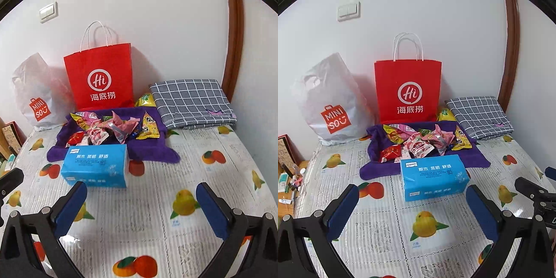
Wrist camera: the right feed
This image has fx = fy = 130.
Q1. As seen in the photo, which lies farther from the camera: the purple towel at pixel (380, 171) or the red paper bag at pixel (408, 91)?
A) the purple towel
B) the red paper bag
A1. B) the red paper bag

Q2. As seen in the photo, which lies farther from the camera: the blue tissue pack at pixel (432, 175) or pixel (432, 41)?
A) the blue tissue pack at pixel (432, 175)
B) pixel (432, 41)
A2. B) pixel (432, 41)

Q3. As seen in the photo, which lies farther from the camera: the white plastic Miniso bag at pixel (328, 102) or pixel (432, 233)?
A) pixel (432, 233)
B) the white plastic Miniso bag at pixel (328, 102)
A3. B) the white plastic Miniso bag at pixel (328, 102)

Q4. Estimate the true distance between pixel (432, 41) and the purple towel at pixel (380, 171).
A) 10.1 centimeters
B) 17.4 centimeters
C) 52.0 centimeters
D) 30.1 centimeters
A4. C) 52.0 centimeters

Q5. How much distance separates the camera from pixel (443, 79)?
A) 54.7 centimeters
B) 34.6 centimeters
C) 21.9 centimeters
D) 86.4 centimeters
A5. A) 54.7 centimeters

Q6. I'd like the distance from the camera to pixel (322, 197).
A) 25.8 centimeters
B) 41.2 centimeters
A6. A) 25.8 centimeters

